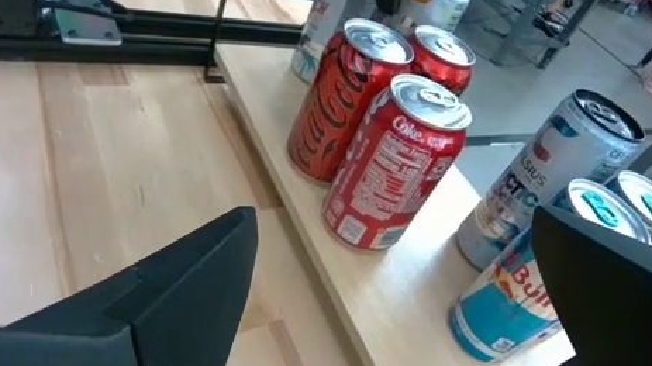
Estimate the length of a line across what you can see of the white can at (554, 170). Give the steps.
True span ≈ 16.0 cm
Edge pixels: (467, 258), (618, 107)
Apparent span = sqrt((618 - 467)^2 + (258 - 107)^2) = 214 px
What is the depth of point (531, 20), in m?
3.08
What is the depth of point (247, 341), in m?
0.30
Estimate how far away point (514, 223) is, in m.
0.34
